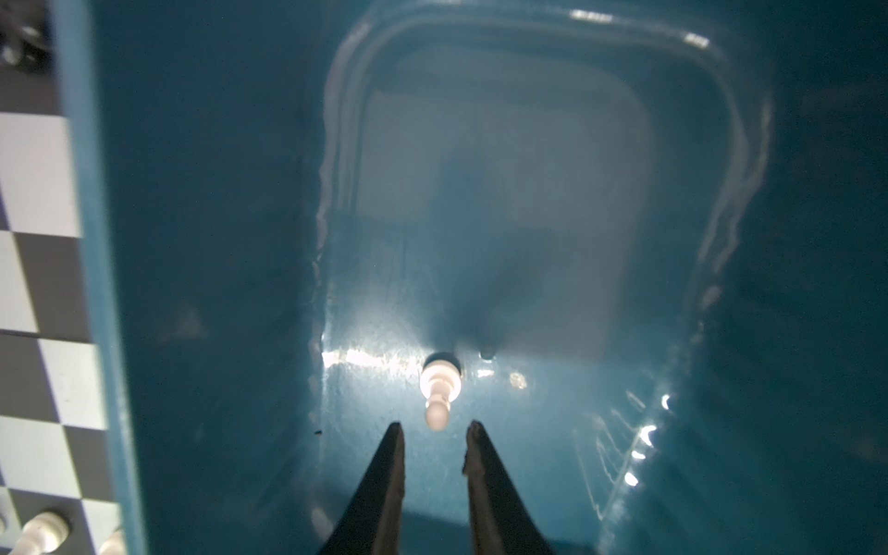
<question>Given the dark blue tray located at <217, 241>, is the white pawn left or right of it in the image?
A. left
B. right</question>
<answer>B</answer>
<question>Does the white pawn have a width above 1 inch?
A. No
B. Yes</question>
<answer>A</answer>
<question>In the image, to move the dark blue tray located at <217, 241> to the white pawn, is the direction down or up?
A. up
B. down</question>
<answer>B</answer>
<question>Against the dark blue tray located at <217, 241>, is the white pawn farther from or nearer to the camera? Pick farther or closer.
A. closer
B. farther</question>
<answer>B</answer>
